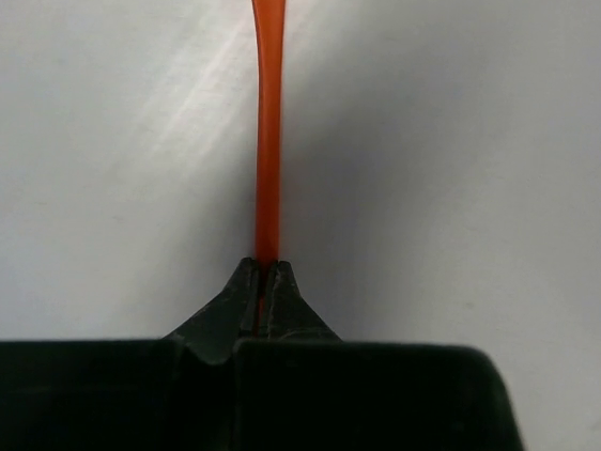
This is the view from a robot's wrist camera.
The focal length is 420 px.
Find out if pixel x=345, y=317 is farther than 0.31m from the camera no
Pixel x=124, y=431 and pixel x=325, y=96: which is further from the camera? pixel x=325, y=96
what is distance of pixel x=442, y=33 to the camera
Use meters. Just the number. 0.129
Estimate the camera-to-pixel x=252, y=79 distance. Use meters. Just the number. 0.130
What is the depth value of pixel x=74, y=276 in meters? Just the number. 0.147
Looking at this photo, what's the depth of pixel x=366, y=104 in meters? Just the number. 0.134
